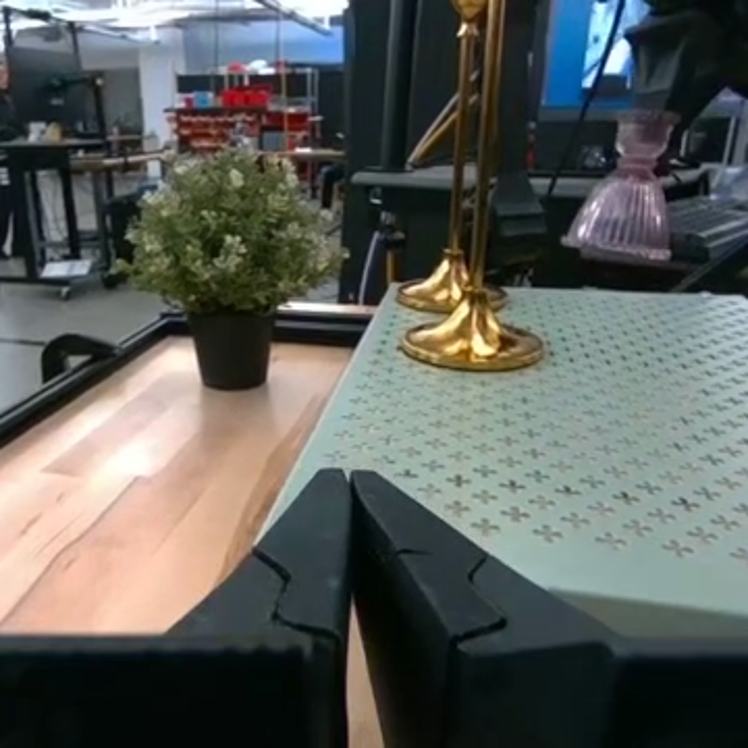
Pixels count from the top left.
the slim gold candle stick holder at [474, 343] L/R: right
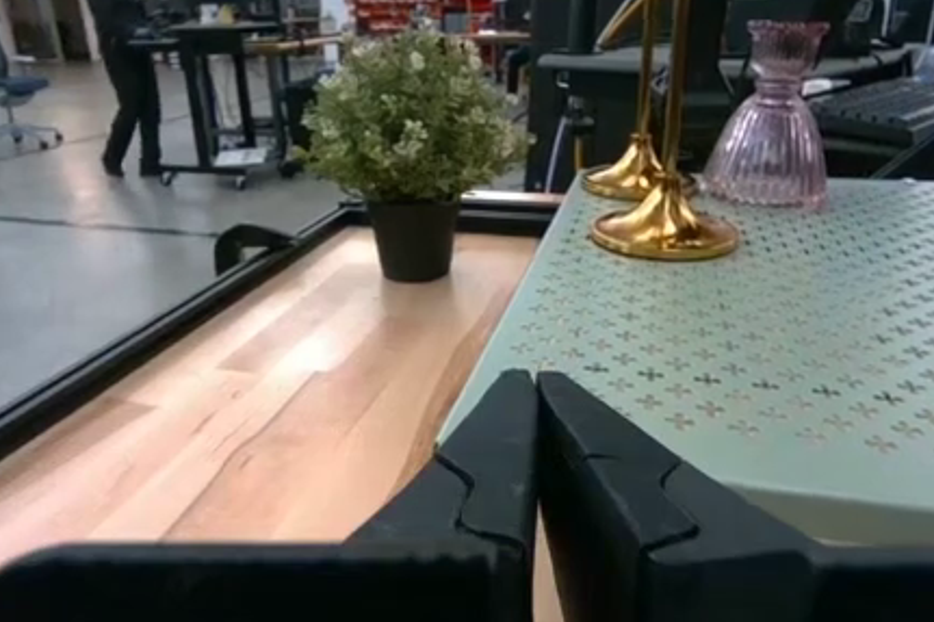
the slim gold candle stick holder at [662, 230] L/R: right
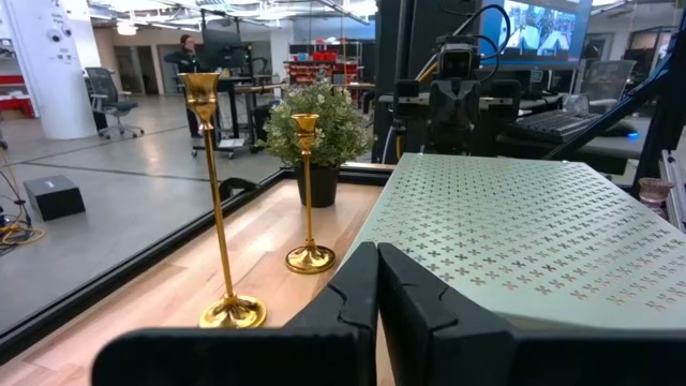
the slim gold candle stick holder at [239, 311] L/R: left
